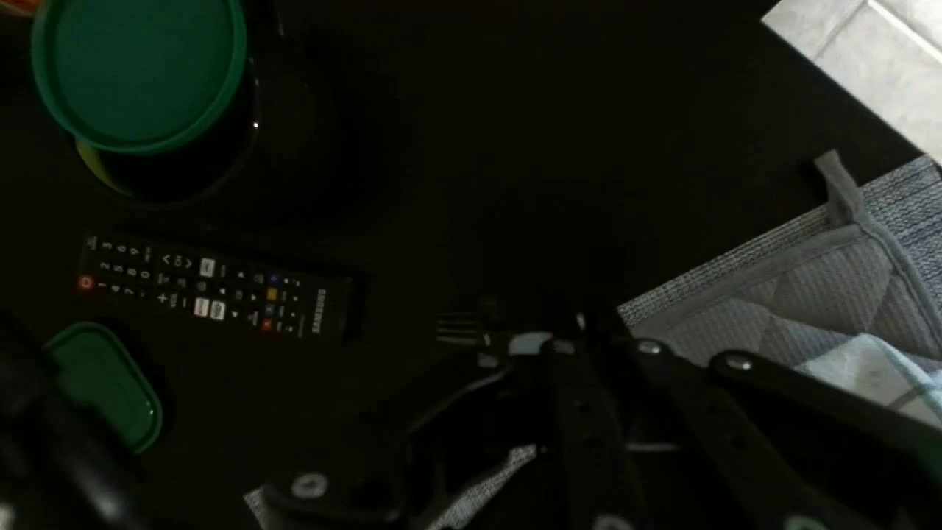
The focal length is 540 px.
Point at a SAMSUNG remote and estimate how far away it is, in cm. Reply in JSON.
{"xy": [214, 287], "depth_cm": 31.3}
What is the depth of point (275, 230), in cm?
33.5
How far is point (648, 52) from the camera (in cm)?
30.2
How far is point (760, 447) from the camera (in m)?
0.087
